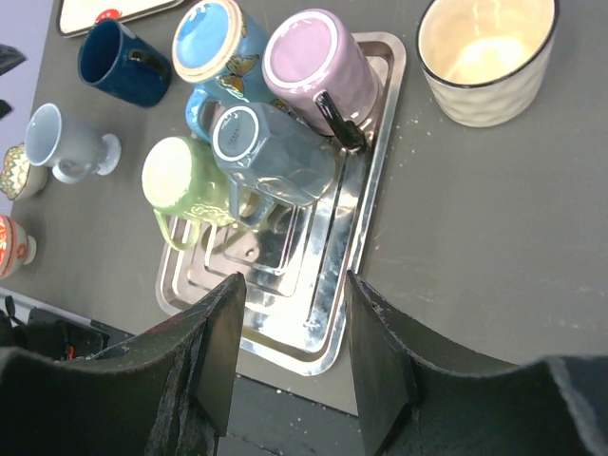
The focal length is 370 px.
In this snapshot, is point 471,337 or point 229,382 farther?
point 471,337

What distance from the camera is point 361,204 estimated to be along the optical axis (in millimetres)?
365

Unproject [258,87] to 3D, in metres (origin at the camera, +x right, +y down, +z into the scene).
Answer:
(-0.044, -0.141, 0.364)

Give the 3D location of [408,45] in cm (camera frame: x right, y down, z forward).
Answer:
(10.4, -18.4, 36.4)

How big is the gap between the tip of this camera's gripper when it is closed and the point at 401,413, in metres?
0.085

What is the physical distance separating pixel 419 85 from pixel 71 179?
0.449 m

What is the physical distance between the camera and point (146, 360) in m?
0.066

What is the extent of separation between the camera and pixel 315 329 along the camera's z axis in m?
0.373

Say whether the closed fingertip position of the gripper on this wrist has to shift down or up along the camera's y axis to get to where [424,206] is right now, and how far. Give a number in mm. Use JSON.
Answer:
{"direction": "up", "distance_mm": 43}

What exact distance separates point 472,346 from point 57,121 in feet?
1.883

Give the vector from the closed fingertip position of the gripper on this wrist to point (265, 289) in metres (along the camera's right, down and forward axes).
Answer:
(-0.038, 0.043, 0.258)

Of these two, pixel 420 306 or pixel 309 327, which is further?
pixel 309 327

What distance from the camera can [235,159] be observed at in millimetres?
302

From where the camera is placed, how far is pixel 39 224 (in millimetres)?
645

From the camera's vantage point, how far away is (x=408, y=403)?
64mm

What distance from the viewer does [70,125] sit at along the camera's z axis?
48.8 centimetres

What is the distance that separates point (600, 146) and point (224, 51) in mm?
313

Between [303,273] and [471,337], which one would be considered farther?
[303,273]

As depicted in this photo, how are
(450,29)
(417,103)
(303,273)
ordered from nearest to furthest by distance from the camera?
(450,29), (417,103), (303,273)

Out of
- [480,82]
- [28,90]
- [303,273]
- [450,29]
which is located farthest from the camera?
[28,90]

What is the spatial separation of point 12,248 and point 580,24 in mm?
771

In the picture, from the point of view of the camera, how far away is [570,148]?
0.953 feet

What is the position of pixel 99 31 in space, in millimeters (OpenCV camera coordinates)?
(-272, -265, 489)

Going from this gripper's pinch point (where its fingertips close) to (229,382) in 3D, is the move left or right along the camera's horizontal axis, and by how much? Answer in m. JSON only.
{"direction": "left", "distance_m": 0.019}

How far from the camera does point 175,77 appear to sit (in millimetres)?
523

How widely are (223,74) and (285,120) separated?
7.7 cm

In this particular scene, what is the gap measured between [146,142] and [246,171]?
0.300 m
